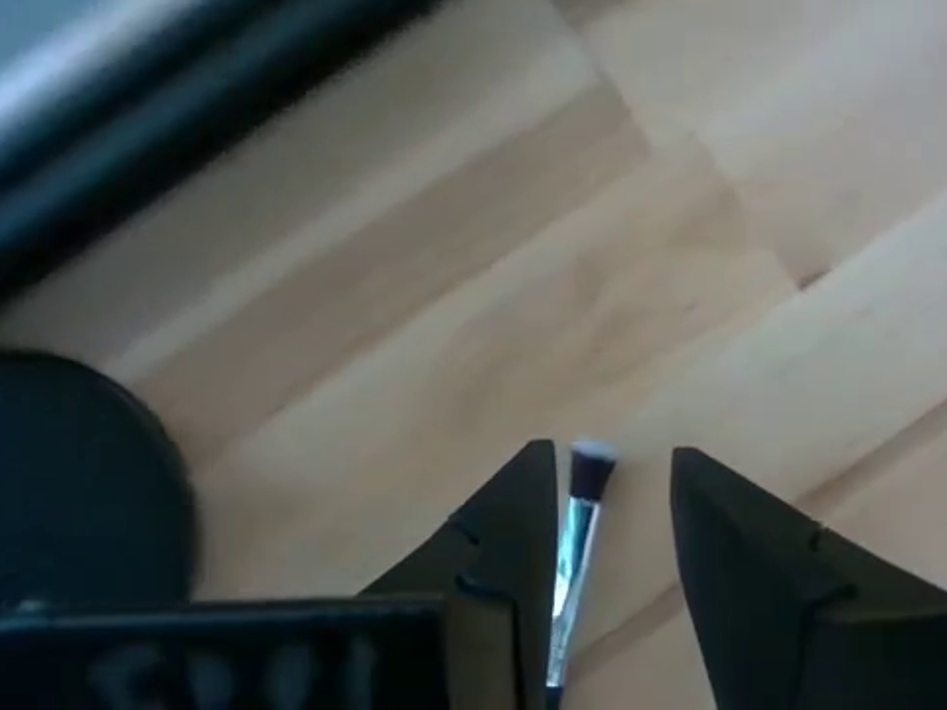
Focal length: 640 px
How far away along the pointing direction is the makeup brush at (582, 517) from the gripper fingertips? [mm]
22 mm

To get the tool pointing straight at the makeup brush at (582, 517), which way do I go and by how much? [mm]
6 mm to the left and 24 mm down

